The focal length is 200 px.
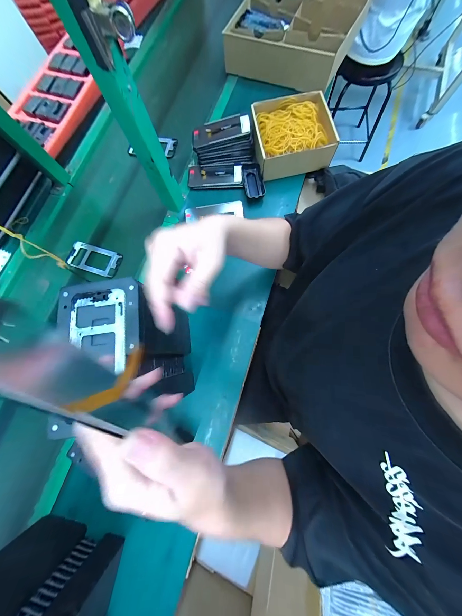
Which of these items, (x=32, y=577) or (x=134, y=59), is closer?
(x=32, y=577)

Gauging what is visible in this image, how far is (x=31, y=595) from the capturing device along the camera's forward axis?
30.5cm

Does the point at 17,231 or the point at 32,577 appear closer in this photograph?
the point at 32,577

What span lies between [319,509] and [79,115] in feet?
3.36

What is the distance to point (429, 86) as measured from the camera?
160.4 cm

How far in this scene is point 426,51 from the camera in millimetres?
1521

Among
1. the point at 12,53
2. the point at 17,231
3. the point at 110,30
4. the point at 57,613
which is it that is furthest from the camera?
the point at 12,53

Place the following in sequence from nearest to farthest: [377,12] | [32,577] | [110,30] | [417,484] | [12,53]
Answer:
[417,484] < [110,30] < [32,577] < [377,12] < [12,53]

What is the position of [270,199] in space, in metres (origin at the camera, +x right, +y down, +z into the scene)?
(0.113, -0.305, 0.552)

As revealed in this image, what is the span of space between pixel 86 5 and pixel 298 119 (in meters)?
0.47

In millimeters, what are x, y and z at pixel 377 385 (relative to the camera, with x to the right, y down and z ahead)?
(136, 72, 181)

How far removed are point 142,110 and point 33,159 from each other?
0.45 metres

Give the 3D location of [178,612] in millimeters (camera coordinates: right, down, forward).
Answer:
(-134, 774, 498)

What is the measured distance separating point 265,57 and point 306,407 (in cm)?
98.2

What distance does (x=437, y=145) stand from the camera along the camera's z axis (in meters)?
1.67

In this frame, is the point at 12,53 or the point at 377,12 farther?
the point at 12,53

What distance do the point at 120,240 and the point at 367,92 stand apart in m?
2.04

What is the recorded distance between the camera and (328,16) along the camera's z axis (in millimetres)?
570

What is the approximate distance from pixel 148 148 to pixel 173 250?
33.5 centimetres

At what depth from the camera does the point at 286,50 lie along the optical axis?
57.2cm

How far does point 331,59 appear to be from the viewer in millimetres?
588

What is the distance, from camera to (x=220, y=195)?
553 mm

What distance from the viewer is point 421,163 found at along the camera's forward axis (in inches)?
8.01
